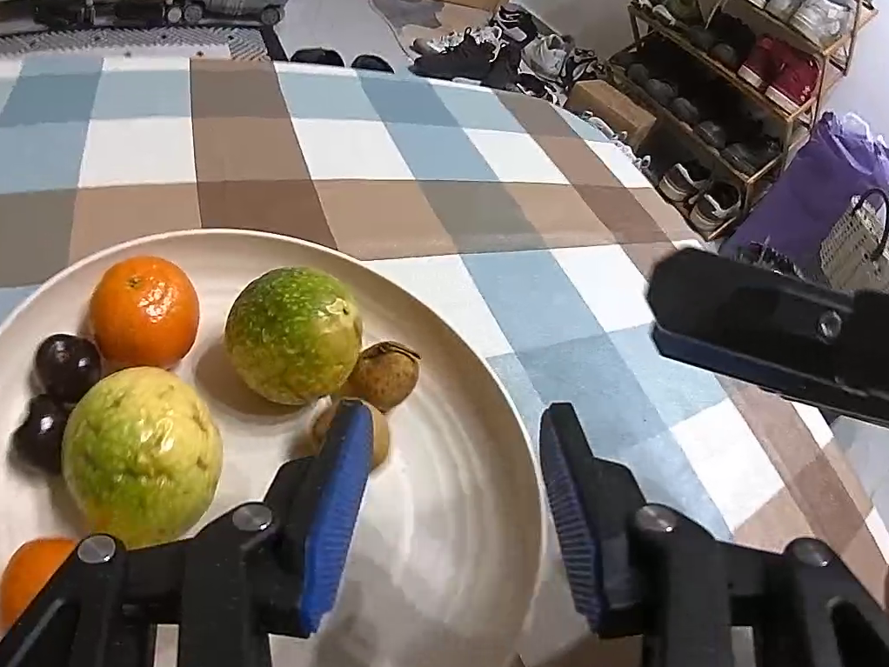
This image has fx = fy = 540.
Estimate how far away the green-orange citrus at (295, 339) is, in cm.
17.5
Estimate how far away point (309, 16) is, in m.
1.685
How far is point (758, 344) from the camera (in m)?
0.095
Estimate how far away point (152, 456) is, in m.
0.114
